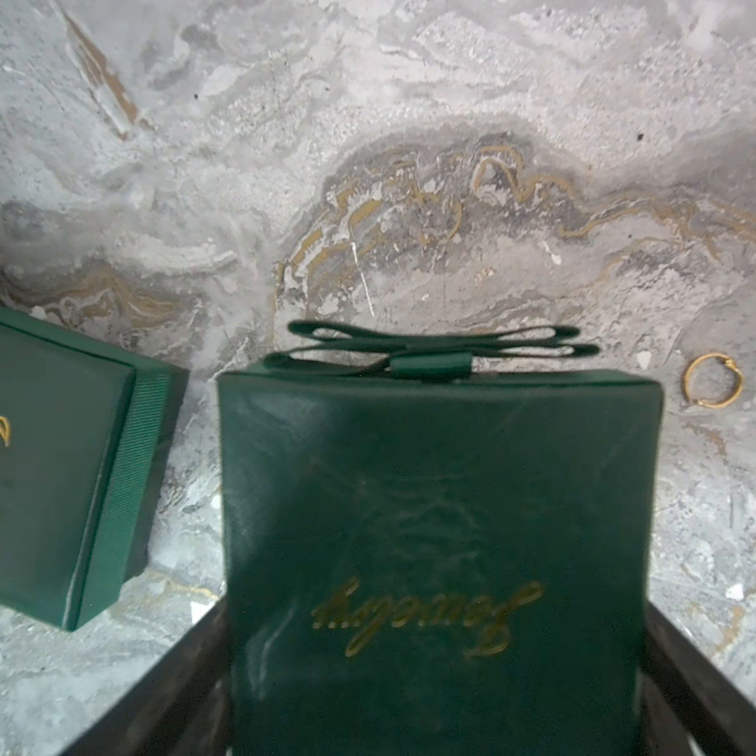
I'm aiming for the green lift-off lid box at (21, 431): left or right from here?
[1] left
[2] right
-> 1
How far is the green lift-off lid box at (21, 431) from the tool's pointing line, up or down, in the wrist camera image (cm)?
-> 1.1cm up.
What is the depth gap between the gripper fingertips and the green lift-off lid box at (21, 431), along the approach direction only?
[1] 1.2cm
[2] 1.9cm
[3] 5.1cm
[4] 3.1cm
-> 3
